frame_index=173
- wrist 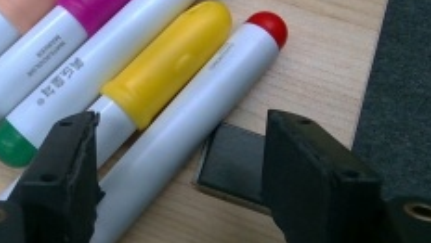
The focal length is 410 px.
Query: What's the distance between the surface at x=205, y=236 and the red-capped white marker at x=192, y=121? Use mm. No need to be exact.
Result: 34 mm
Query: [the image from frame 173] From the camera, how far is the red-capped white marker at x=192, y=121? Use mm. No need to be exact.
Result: 121 mm, roughly.
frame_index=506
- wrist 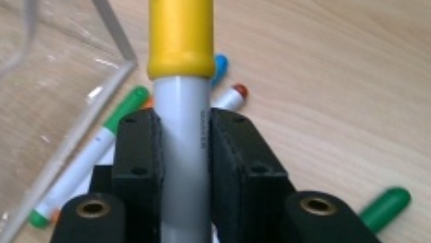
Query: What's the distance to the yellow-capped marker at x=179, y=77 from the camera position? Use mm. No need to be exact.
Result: Maybe 111 mm.
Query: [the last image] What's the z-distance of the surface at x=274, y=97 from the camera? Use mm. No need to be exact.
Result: Estimated at 334 mm.
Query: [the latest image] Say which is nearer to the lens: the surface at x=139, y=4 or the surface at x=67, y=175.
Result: The surface at x=67, y=175, I think.
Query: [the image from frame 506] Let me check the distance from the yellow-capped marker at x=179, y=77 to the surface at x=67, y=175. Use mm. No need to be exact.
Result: Looks like 210 mm.
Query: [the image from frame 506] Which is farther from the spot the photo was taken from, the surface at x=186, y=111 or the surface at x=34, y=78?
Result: I'd go with the surface at x=34, y=78.
